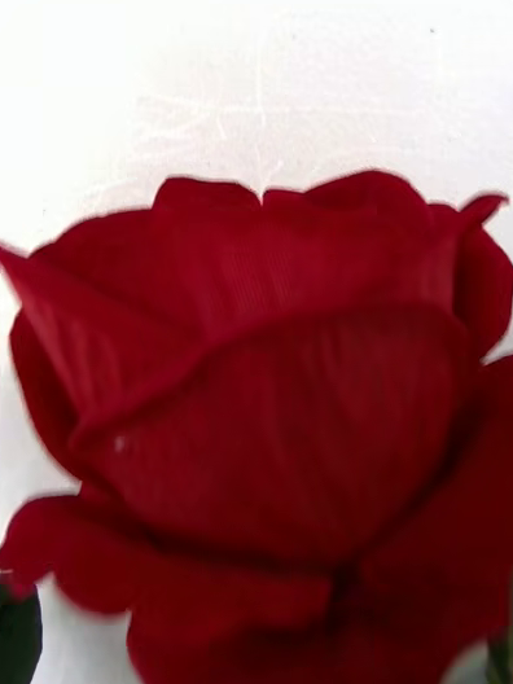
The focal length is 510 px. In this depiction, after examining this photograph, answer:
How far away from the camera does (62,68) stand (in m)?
0.11

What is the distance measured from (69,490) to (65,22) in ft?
0.34

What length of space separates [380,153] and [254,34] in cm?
3.8

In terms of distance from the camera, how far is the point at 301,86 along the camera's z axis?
11.1cm

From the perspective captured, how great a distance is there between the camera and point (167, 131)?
0.11 m

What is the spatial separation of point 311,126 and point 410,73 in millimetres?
26

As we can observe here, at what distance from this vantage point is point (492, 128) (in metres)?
0.12

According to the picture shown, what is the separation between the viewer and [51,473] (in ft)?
0.38

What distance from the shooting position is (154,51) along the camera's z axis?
108 mm

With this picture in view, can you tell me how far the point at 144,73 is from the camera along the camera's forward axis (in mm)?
108

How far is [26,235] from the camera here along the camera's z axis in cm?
11.0

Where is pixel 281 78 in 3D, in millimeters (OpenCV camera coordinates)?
(6, -58, 111)

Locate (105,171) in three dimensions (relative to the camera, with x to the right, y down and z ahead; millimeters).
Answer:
(-33, -37, 110)

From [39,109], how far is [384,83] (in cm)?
7.5

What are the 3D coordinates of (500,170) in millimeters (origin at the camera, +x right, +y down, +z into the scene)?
(57, -40, 116)

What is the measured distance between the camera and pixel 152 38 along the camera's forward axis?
0.11 meters

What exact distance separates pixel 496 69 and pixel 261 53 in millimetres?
54

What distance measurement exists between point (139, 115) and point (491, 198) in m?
0.08
